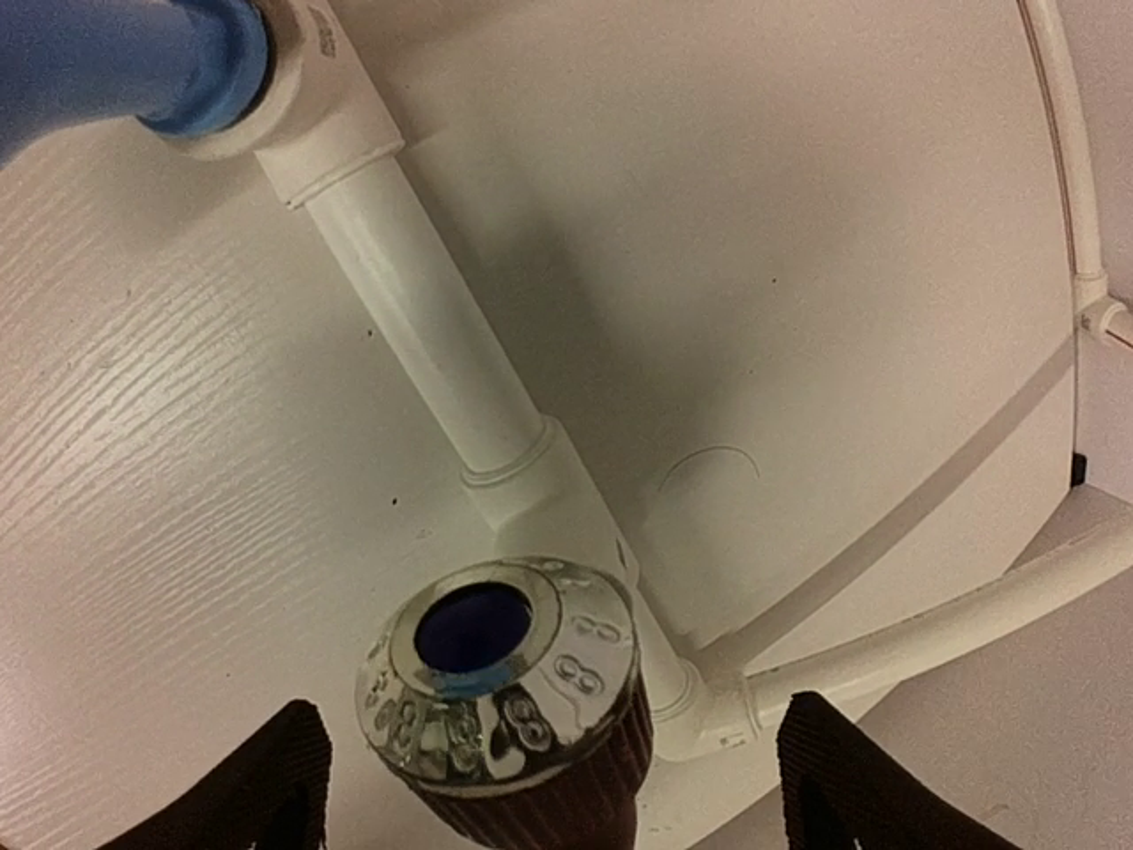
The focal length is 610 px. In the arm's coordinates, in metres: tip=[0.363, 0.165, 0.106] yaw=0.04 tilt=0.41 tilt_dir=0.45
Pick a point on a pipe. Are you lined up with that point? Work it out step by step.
Pipe: pixel (875, 663)
Where the gripper would land: (434, 493)
Gap right in the picture ≈ 0.154 m
Gap up in the picture ≈ -0.076 m
Picture right, in the arm's axes = (cos(yaw), sin(yaw)) = (cos(0.04), sin(0.04)) = (0.999, 0.040)
Picture up, in the arm's axes = (-sin(yaw), cos(yaw)) = (-0.040, 0.999)
Move = gap right × picture right + gap up × picture up = 0.154 × (0.999, 0.040) + (-0.076) × (-0.040, 0.999) = (0.157, -0.070) m
New position = tip + move = (0.363, 0.165) + (0.157, -0.070) = (0.520, 0.095) m
Length of the move = √(0.157² + (-0.070)²) = 0.172 m
Lined up (within 0.02 m)? 0.172 ≥ 0.02, so no
